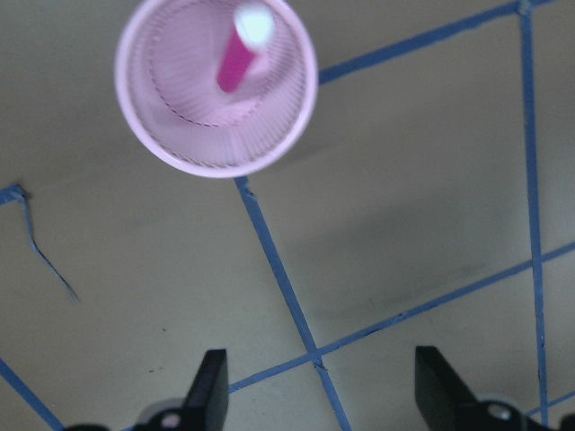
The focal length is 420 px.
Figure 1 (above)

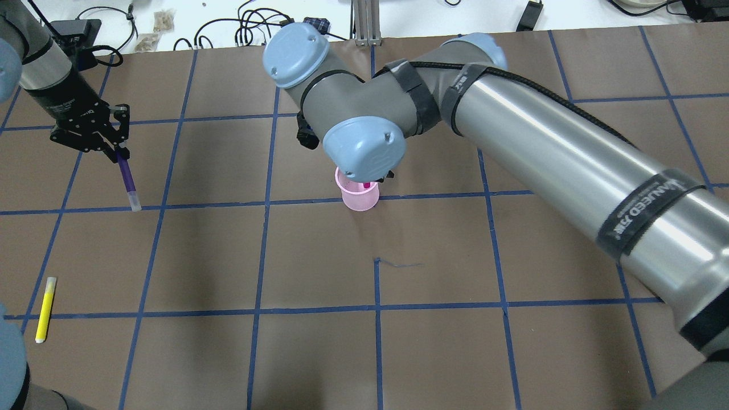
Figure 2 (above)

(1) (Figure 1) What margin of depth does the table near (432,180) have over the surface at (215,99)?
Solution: 69 millimetres
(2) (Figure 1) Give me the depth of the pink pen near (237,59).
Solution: 220 millimetres
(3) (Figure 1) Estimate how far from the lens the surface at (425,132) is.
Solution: 333 millimetres
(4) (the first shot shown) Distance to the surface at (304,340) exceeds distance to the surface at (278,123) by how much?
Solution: 168 millimetres
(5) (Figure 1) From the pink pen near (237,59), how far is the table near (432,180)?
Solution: 206 millimetres
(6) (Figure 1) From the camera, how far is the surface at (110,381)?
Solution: 368 millimetres
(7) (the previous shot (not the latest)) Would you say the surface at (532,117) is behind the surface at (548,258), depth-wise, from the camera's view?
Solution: no
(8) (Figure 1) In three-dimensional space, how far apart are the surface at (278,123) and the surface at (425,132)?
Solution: 156 millimetres
